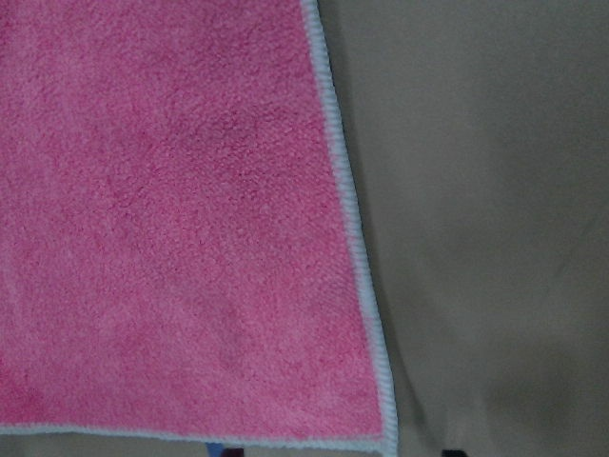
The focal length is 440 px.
> Can you see whether pixel <60, 100> or pixel <157, 25> is farther from the camera?
pixel <60, 100>
> How much distance separates the camera from pixel <49, 155>?
0.210m
> Distance of pixel <189, 308> from the lens?
0.192m
> How far is pixel <519, 116> from pixel <157, 25>?
0.139m
> So how far away from us is pixel <415, 135> in this picture?
0.147m
> From where this photo was taken, how far away is pixel <393, 109>?
0.148m
